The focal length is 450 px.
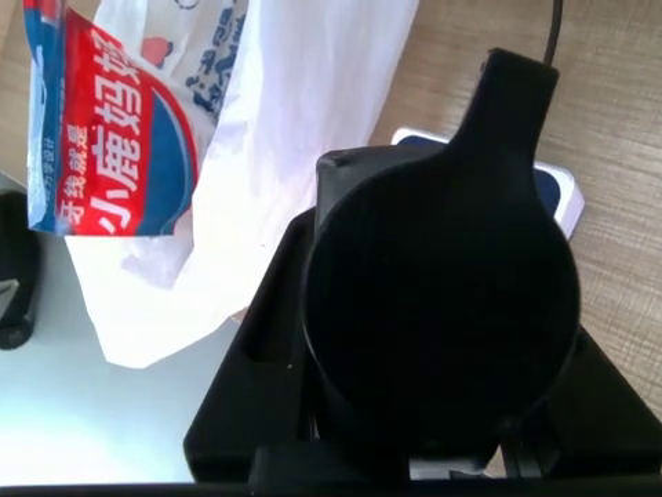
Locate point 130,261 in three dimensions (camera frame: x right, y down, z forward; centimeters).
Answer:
(-14.6, 0.9, 33.5)

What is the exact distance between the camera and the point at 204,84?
39.4cm

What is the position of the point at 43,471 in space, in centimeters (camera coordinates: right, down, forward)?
(-113.2, 88.0, 181.6)

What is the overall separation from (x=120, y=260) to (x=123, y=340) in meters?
0.070

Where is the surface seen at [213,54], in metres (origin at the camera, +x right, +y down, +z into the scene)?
(-0.100, -0.166, 0.387)

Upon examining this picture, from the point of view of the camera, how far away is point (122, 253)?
332mm

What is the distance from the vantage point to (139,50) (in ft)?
1.270

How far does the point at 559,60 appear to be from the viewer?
0.818 feet

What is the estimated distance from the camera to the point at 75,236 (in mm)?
306

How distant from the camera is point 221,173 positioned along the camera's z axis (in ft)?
0.798

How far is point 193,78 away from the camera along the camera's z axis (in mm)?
393

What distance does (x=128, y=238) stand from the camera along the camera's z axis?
33.7cm

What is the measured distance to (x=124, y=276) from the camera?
325mm
